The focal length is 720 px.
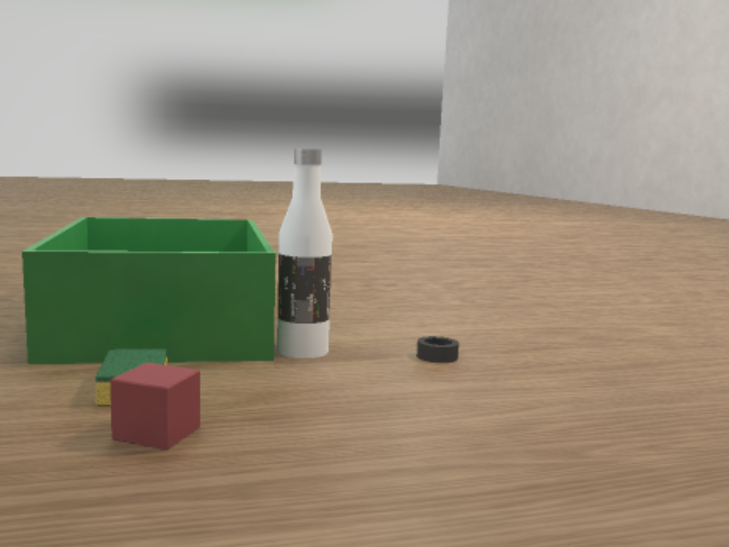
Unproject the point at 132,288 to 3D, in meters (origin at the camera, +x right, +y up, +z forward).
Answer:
(-0.245, -0.016, 0.745)

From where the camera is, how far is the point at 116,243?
1.09 meters

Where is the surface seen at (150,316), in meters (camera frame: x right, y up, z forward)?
(-0.228, -0.046, 0.754)

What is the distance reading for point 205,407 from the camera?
0.64m

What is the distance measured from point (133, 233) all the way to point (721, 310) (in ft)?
3.07

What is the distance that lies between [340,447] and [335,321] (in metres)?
0.43

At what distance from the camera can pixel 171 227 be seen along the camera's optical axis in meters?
1.10

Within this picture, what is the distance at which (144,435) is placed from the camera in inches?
21.44

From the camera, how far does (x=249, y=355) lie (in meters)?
0.79

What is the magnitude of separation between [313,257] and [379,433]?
10.00 inches

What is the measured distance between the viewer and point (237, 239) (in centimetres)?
113.0

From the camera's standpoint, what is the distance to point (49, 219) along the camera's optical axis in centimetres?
215.2

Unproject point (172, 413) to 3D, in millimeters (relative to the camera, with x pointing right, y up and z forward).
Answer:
(-148, -108, 544)

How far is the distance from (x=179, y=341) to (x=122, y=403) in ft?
0.73

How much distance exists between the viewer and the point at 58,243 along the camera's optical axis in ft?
2.82

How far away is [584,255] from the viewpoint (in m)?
1.80
